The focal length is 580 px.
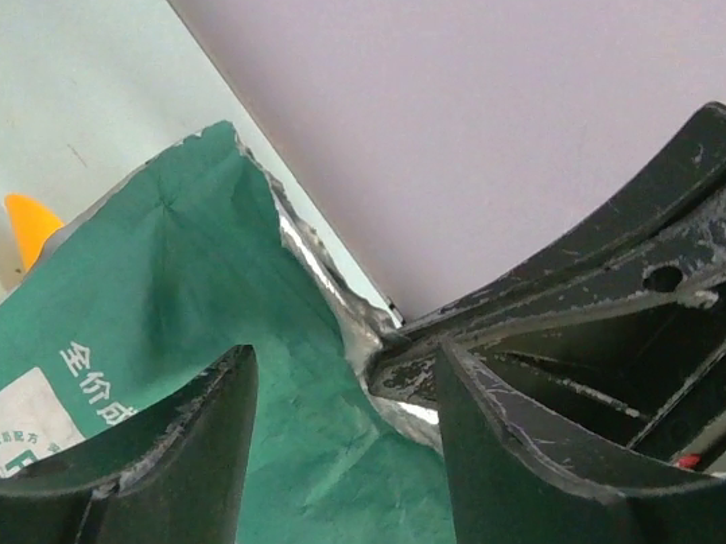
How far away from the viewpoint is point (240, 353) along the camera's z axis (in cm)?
13.3

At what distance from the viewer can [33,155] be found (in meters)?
0.489

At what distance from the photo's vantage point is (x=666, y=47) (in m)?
0.587

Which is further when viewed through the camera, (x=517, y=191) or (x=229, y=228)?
(x=517, y=191)

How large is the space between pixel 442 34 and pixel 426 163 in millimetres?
154

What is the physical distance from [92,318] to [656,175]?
0.176 meters

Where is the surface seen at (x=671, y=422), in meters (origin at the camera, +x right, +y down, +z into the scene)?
(0.086, 0.042, 0.162)

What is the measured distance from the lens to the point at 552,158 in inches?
26.71

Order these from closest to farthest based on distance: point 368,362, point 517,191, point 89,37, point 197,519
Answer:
point 197,519
point 368,362
point 89,37
point 517,191

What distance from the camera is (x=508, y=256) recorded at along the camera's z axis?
75.8 centimetres

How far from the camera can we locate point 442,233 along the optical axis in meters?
0.779

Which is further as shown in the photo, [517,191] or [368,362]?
[517,191]

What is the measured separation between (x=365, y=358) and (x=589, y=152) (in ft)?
1.902

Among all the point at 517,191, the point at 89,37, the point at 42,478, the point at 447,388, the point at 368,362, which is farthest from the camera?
the point at 517,191

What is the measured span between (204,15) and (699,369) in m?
0.771

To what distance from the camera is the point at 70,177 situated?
20.03 inches

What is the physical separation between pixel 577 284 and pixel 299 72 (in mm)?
665

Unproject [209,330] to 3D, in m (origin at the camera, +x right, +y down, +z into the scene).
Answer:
(-0.050, 0.019, 0.186)

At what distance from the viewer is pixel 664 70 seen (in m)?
0.595

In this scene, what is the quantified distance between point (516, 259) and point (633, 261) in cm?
61.4

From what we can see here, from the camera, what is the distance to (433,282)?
819 mm

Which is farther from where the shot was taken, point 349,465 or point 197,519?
point 349,465

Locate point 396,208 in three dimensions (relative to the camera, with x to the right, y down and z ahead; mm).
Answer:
(45, -86, 788)
